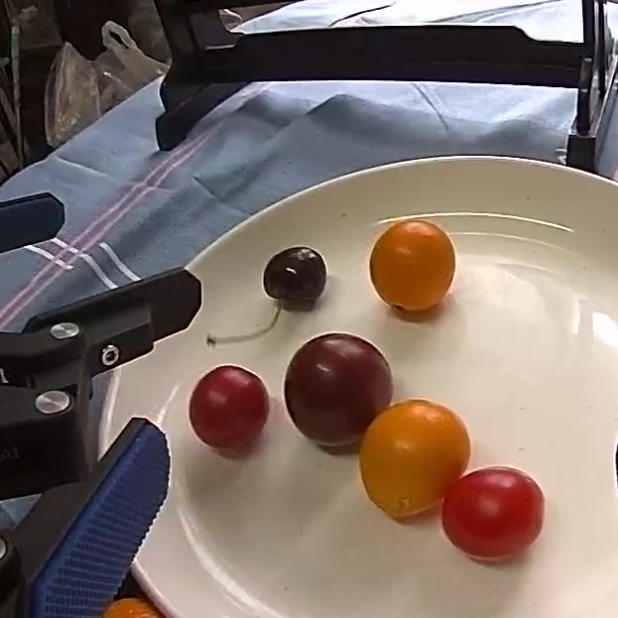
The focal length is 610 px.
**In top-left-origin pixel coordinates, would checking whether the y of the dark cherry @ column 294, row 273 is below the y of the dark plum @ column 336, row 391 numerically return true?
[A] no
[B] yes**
B

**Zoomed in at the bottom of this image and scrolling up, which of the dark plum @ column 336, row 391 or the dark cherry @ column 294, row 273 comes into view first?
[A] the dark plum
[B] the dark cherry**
A

